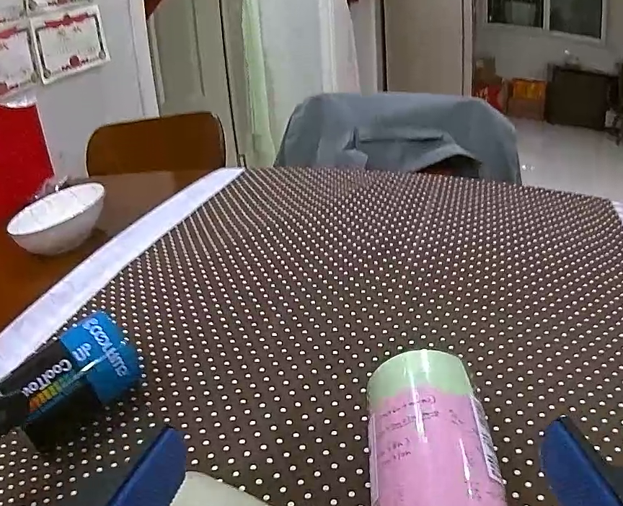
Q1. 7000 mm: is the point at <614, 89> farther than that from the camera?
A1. no

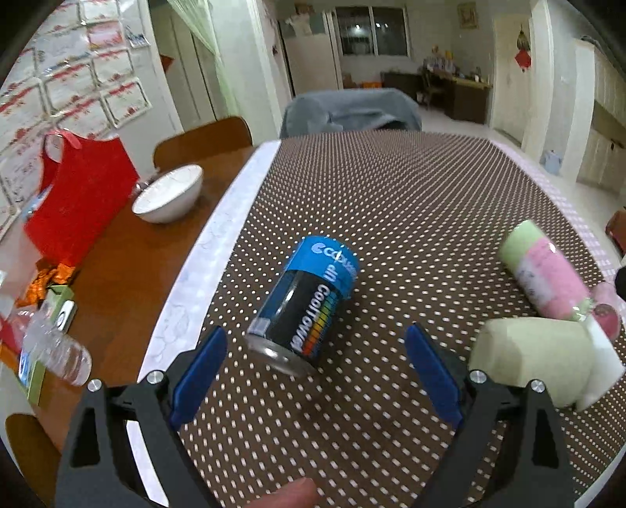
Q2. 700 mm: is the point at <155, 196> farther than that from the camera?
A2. no

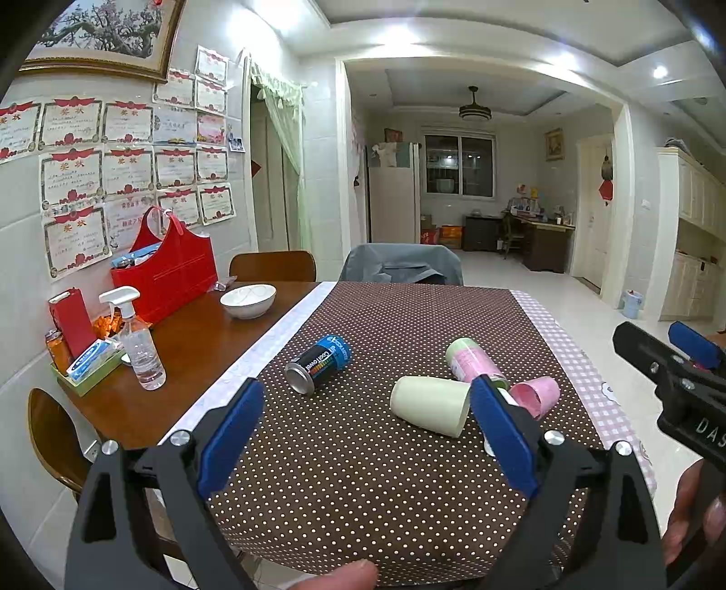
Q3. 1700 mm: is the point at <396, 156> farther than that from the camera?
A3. yes

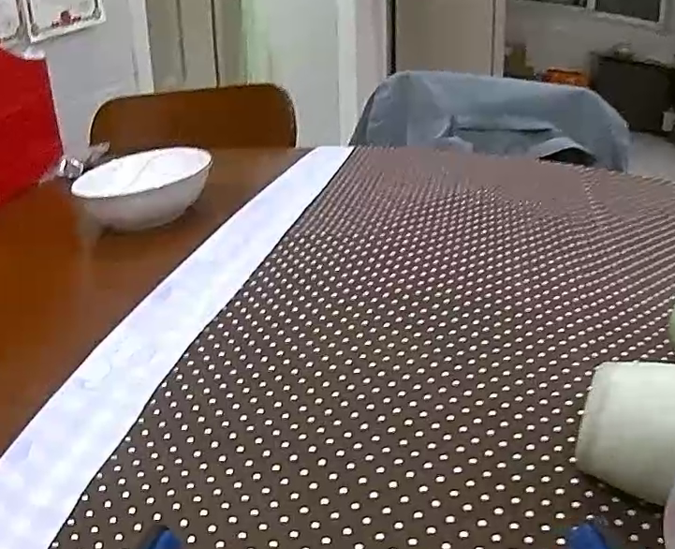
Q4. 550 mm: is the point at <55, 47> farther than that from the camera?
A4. yes

